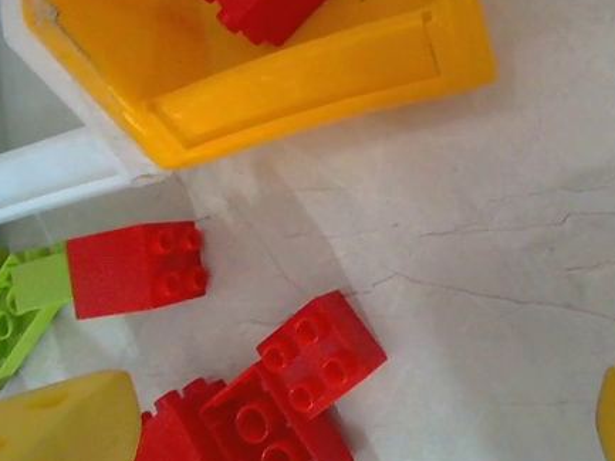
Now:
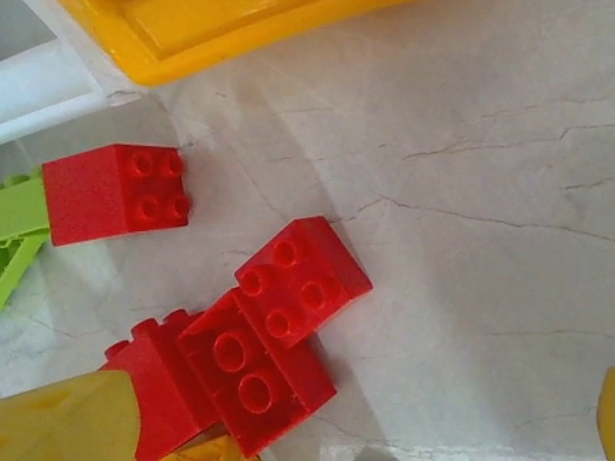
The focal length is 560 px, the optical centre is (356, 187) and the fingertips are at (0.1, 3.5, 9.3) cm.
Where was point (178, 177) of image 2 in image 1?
[196, 250]
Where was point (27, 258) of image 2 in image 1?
[43, 325]
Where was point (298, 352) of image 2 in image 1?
[318, 422]
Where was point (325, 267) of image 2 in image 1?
[344, 341]
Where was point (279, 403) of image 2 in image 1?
out of view
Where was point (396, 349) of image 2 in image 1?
[410, 417]
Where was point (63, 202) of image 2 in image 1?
[87, 277]
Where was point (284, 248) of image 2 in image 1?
[306, 326]
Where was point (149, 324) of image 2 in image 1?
[172, 396]
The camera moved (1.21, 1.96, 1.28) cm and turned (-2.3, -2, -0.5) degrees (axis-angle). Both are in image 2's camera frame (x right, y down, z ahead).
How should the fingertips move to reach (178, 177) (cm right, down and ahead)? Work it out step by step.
In image 1: (196, 250)
Lens distortion: small
Without the rotation = (196, 250) rotated by (2.3, 2, 0.5) degrees = (217, 226)
Disparity in y = 226 - 177 = 49 px
Pixels from centre = 226 - 187 = 39 px
Depth = (focal length * move down - pixels from centre * move ahead) / disparity = (560 * 1.96 - 39 * 1.28) / 49 = (1097.6 - 49.92) / 49 = 1047.68 / 49 = 21.4 cm
Right of the camera = (x - centre x) * depth / focal length = (178 - 356) * 21.4 / 560 = -6.8 cm
Down from the camera = (y - centre y) * depth / focal length = (177 - 187) * 21.4 / 560 = -0.4 cm
From the fingertips = (right, down, depth) - fingertips = (-6.8, -0.4, 21.4) - (0.1, 3.5, 9.3) = (-6.9, -3.9, 12.1) cm
Between the fingers? no
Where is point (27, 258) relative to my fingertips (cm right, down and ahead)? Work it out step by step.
In image 1: (43, 325)
Lens distortion: small
Without the rotation = (43, 325) rotated by (2.3, 2, 0.5) degrees = (70, 296)
Disparity in x = 70 - 27 = 43 px
Pixels from centre = 70 - 356 = -286 px
Depth = (focal length * move right - pixels from centre * move ahead) / disparity = (560 * 1.21 - (-286) * 1.28) / 43 = (677.6 - (-366.08)) / 43 = 1043.68 / 43 = 24.3 cm
Right of the camera ≈ -14.5 cm
Down from the camera ≈ 3.1 cm
From the fingertips = (right, down, depth) - fingertips = (-14.5, 3.1, 24.3) - (0.1, 3.5, 9.3) = (-14.6, -0.4, 15.0) cm
Between the fingers? no
